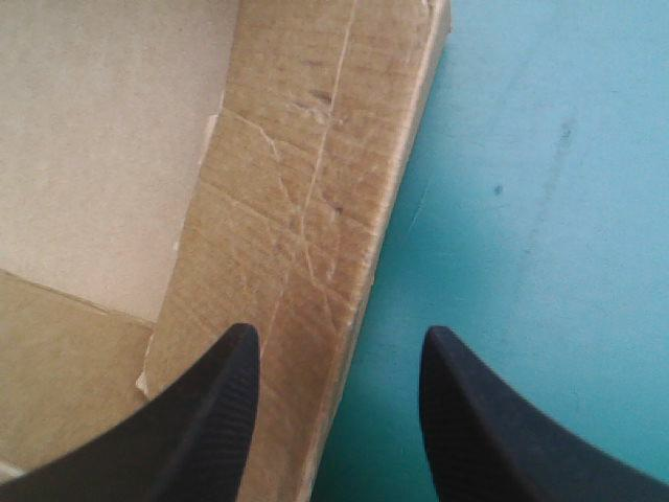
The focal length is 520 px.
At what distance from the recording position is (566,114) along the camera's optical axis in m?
0.231

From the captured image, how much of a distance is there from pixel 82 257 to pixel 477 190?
0.653 feet

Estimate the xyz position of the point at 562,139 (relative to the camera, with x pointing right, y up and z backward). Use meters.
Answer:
(0.102, 0.039, -0.232)

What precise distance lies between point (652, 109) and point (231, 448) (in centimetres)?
22.2

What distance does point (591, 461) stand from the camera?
0.228 feet

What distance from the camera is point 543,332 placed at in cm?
23.8

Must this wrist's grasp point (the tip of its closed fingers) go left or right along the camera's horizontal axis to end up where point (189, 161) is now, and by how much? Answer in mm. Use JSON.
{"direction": "left", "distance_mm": 72}

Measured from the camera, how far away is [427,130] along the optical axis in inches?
9.52

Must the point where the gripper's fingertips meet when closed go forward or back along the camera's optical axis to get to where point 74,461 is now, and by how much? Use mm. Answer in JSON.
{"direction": "back", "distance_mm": 55}

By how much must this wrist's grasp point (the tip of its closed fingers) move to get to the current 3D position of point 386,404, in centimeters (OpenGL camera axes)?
(2.4, -5.4, -13.0)

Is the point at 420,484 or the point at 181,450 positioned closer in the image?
the point at 181,450

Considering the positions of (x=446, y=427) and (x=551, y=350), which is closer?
(x=446, y=427)

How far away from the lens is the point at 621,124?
0.228 metres

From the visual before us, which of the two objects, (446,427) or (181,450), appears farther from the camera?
(446,427)

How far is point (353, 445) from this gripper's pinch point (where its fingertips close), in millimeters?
154

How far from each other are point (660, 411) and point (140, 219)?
258 millimetres

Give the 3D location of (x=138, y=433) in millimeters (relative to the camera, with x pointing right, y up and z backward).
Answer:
(-28, -30, -75)

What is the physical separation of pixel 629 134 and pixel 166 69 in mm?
216

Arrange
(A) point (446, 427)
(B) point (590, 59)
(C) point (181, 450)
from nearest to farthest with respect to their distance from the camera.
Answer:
(C) point (181, 450), (A) point (446, 427), (B) point (590, 59)

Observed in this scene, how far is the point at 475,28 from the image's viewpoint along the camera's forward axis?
0.235 meters

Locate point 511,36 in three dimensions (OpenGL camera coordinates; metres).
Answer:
(0.080, 0.085, -0.233)

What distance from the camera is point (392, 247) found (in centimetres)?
24.8

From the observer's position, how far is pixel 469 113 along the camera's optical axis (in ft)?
0.781

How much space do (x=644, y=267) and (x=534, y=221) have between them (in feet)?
0.164

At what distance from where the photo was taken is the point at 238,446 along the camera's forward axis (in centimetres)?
10.3

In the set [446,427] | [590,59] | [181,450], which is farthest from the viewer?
[590,59]

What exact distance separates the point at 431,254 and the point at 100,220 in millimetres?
166
